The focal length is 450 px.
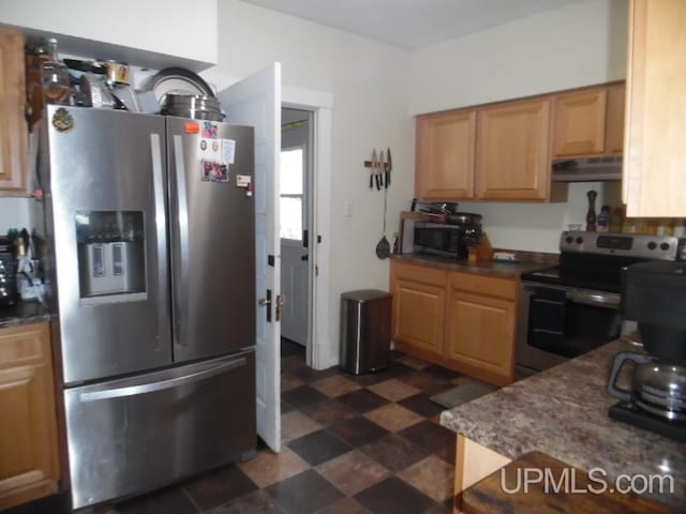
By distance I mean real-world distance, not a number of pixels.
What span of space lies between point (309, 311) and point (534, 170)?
2.01 metres

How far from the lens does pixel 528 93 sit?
326cm

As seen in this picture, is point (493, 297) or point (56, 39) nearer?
point (56, 39)

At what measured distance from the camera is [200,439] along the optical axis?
2.20 m

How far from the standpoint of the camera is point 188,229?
2.04 m

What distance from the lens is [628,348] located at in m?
1.63

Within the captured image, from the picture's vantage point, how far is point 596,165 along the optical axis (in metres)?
2.84

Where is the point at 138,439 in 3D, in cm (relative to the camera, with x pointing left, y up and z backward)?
(91, -81, -203)

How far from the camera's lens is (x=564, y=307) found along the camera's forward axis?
289cm

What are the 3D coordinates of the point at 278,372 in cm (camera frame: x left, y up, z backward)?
(34, -60, -238)

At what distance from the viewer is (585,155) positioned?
3.02m

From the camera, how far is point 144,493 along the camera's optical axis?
2.10 meters

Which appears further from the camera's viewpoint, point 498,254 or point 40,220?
point 498,254

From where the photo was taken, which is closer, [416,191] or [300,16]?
[300,16]

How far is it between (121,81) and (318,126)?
1553mm

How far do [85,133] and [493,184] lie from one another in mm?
2814

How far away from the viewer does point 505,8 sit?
121 inches

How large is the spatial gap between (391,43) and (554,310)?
8.19 ft

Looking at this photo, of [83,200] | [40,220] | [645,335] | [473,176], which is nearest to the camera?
[645,335]

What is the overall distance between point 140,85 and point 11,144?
0.74 metres

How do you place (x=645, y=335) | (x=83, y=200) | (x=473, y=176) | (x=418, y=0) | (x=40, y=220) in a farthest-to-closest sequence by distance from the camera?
1. (x=473, y=176)
2. (x=418, y=0)
3. (x=40, y=220)
4. (x=83, y=200)
5. (x=645, y=335)

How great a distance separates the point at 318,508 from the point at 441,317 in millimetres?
1948

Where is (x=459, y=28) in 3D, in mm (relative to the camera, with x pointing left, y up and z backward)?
(-885, 1742, -3459)
